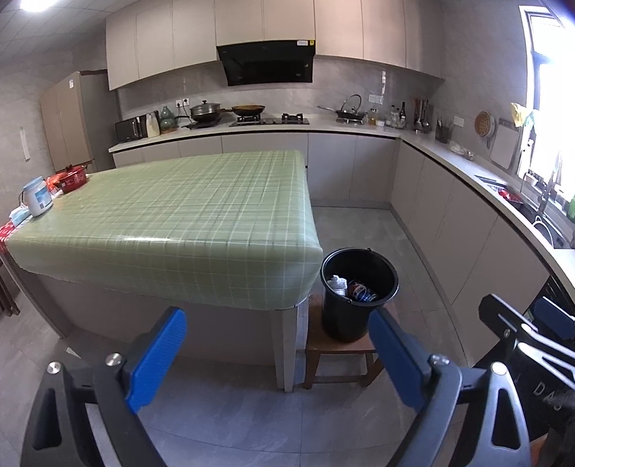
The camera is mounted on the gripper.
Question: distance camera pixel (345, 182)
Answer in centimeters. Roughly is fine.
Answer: Roughly 217 cm from the viewpoint.

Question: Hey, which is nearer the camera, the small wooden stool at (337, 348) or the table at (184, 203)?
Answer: Pretty sure it's the table.

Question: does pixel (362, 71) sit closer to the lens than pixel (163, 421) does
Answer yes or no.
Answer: no

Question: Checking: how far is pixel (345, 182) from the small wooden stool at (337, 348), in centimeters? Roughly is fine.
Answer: Somewhere around 173 cm.

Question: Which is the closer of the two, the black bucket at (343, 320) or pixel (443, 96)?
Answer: Pretty sure it's the black bucket at (343, 320).

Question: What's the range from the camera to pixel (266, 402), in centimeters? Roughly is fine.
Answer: About 89 cm from the camera.

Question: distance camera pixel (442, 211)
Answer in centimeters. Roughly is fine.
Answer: It's about 133 cm away.

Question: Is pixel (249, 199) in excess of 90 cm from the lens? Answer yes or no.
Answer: no

